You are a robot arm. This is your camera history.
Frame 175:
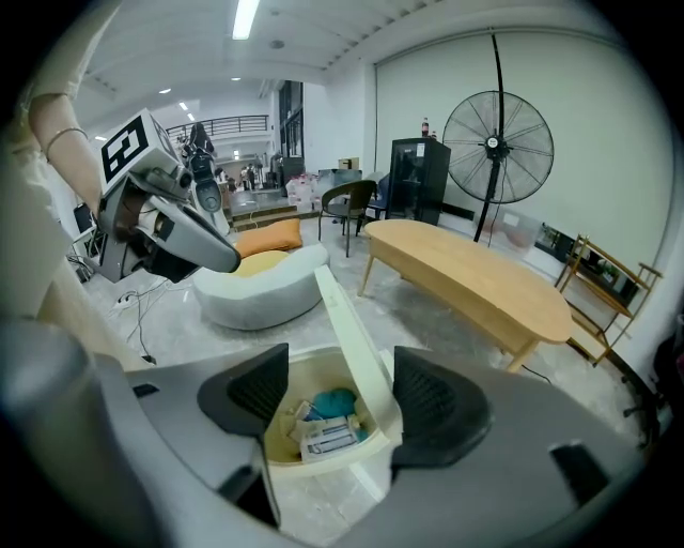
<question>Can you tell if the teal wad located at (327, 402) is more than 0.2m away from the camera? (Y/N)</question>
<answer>Y</answer>
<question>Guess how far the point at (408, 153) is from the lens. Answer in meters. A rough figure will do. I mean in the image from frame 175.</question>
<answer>1.1</answer>
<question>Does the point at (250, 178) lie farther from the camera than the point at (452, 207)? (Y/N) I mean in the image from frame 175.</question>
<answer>Y</answer>
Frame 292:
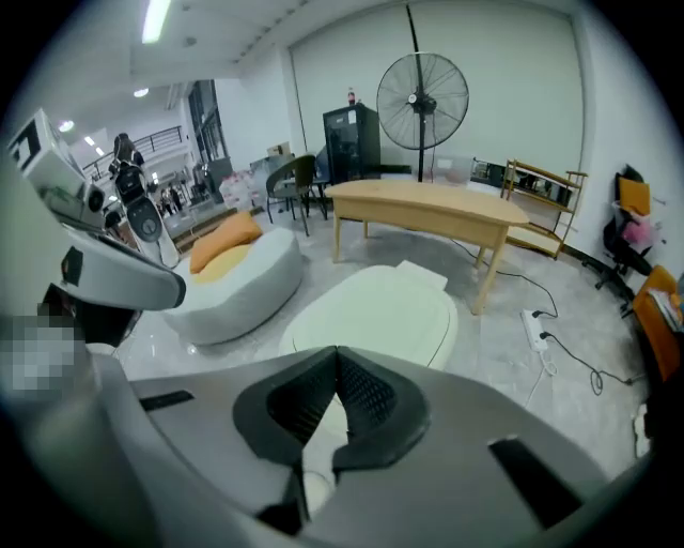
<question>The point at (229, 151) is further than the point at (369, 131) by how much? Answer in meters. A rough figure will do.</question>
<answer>1.8</answer>
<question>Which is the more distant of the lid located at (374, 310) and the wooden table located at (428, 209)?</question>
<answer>wooden table</answer>
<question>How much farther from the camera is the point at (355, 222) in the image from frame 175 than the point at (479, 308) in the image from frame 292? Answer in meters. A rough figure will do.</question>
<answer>1.8</answer>
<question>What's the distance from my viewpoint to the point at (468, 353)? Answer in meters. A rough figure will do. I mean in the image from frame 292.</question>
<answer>0.5</answer>
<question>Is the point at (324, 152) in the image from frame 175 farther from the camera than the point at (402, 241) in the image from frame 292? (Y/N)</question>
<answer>Y</answer>
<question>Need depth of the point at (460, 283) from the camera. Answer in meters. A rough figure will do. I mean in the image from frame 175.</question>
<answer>0.4</answer>
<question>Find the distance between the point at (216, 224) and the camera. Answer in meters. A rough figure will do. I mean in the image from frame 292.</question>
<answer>2.1</answer>
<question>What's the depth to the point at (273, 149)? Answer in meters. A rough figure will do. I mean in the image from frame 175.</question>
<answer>6.0</answer>
